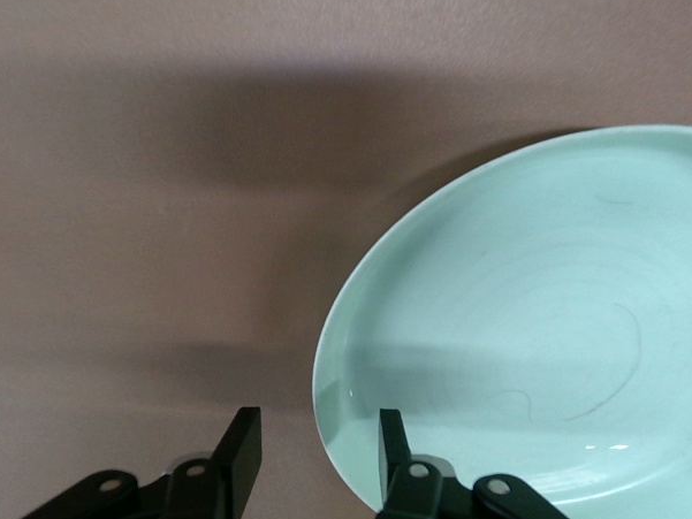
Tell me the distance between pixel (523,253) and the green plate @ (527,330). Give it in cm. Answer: 3.2
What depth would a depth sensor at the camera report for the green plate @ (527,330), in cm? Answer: 16.2
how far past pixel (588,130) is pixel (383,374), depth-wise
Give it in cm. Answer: 3.7
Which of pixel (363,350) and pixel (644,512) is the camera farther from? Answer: pixel (644,512)
